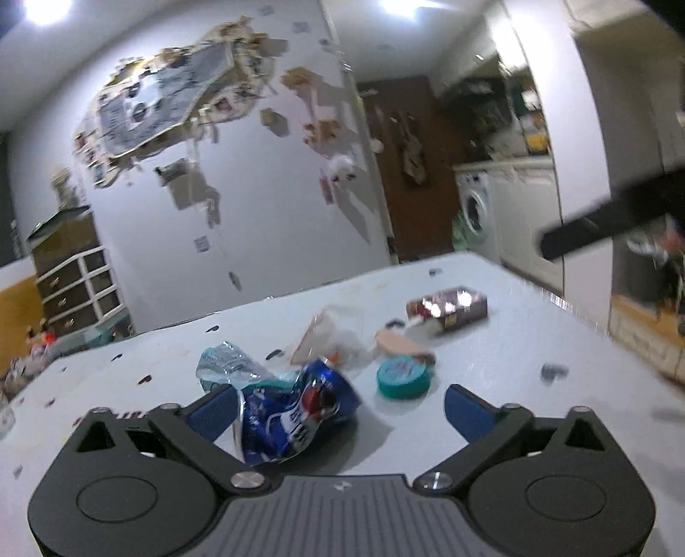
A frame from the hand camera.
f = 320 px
To make the crushed blue aluminium drink can at [295, 417] as far from the camera as the white wrapper at [333, 339], which way would the crushed blue aluminium drink can at [295, 417] need to move, toward the camera or away from the camera?
Away from the camera.

False or true: from the camera, it is false that the white wrapper at [333, 339] is right of the dark red foil packet at [449, 306]?
True.

Suppose a detector swapped the horizontal pixel positions of the teal round lid at [403, 379] and the crushed blue aluminium drink can at [295, 417], with x growing rightward. Would the x-value it gives the crushed blue aluminium drink can at [295, 417] be too large or too small?
Too large.

If a photographer sorted just the crushed blue aluminium drink can at [295, 417] and the white wrapper at [333, 339] into near and far layers, would the crushed blue aluminium drink can at [295, 417] go in the background or the foreground?
The foreground.

In a horizontally flipped copy of this photo, is the crushed blue aluminium drink can at [295, 417] to the left or right of the dark red foil packet at [449, 306]?
Right.

